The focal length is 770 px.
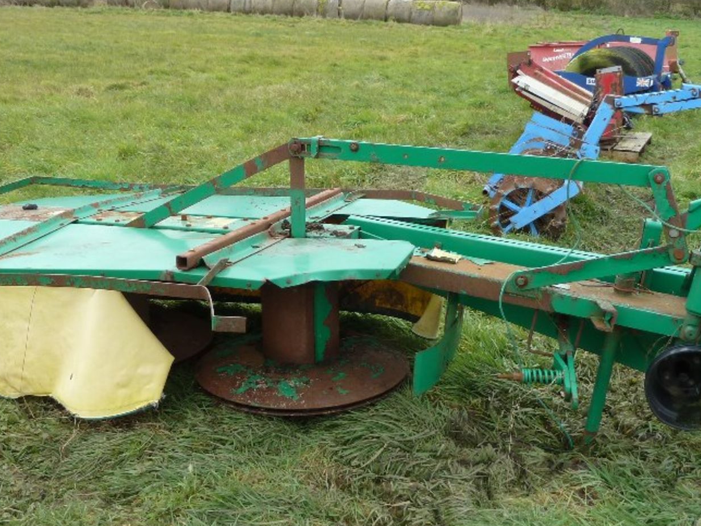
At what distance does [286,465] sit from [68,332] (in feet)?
3.36

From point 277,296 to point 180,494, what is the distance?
977mm

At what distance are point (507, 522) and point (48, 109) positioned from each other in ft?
26.6

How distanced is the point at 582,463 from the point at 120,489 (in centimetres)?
170

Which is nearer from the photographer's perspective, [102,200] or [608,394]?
[608,394]

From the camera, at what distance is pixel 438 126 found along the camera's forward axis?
345 inches

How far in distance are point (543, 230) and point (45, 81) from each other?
26.2 feet

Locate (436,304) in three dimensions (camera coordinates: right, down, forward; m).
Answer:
(0.41, 0.20, 3.71)

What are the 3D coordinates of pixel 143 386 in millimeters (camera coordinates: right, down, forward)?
(-819, 488, 3024)

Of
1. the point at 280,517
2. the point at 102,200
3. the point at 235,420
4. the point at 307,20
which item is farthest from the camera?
the point at 307,20

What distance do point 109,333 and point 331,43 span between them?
14.0m

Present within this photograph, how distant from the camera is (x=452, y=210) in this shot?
13.0 ft

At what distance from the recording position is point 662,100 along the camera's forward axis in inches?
249

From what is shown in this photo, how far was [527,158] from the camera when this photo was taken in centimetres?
270

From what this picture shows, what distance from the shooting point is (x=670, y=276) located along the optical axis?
9.54ft

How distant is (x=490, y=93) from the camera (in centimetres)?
1100

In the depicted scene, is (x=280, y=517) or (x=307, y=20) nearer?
(x=280, y=517)

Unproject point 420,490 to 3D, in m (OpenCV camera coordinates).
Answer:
(0.25, 0.81, 2.75)

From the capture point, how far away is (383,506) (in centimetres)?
267

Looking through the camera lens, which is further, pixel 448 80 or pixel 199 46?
pixel 199 46

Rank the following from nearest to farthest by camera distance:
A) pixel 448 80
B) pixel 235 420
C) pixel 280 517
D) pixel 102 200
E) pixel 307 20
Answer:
pixel 280 517
pixel 235 420
pixel 102 200
pixel 448 80
pixel 307 20

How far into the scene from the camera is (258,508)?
260 cm

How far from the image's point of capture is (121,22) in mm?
19529
